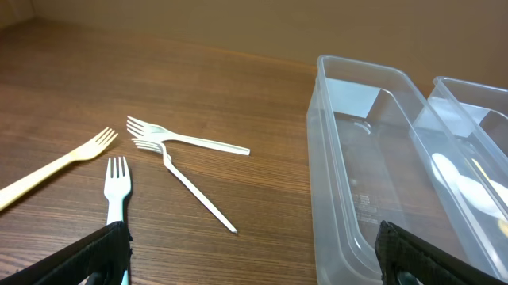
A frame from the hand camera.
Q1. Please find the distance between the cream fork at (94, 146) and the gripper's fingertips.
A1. 28.9 centimeters

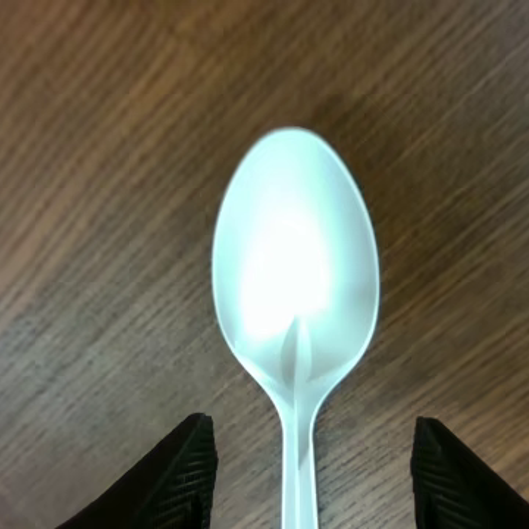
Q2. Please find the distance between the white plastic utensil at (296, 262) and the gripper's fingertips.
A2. 3.8 centimeters

